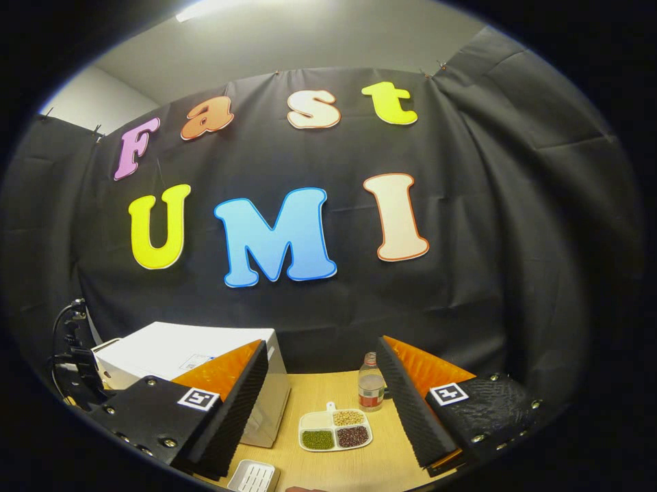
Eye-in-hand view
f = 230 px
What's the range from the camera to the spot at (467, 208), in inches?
approximately 23.2 in
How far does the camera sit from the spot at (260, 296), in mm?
approximately 606 mm
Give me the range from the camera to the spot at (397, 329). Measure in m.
approximately 0.600 m
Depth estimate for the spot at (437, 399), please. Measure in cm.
approximately 5.9 cm
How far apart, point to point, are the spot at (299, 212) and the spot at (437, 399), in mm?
approximately 599 mm
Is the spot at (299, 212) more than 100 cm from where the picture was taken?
no
